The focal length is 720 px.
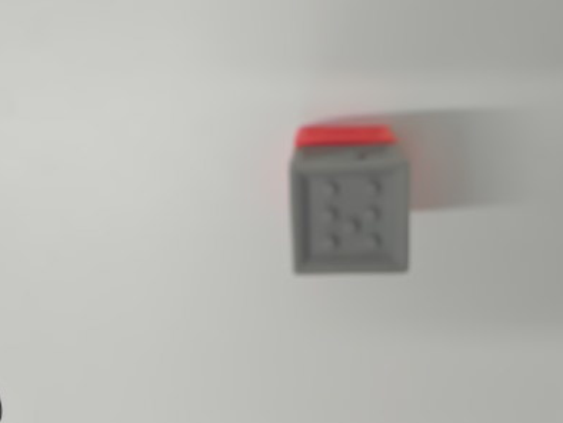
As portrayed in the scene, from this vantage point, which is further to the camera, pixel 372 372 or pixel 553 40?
pixel 372 372

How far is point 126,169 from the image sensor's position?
0.439m

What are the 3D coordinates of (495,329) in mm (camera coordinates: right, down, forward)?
(133, 74, 447)

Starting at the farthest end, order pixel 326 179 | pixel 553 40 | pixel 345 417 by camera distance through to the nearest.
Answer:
1. pixel 345 417
2. pixel 553 40
3. pixel 326 179

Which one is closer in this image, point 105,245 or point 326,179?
point 326,179

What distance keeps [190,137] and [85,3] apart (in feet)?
0.313

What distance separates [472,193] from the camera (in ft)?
1.409

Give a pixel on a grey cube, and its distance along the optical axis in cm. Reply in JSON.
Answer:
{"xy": [352, 216], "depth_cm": 33.5}

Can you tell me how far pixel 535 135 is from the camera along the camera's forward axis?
1.377 feet

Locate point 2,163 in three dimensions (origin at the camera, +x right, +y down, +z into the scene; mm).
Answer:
(-168, -29, 444)

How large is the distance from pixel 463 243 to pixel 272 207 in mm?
118

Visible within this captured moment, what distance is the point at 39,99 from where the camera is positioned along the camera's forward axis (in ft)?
1.422

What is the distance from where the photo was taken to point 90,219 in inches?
17.62

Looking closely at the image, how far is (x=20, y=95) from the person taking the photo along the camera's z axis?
434 millimetres

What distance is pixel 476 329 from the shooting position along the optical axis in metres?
0.448

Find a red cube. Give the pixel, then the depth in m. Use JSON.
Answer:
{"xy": [345, 136], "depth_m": 0.394}

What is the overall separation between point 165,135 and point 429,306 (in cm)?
19.3

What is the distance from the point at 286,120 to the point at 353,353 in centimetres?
15.3

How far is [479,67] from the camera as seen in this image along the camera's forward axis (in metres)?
0.413
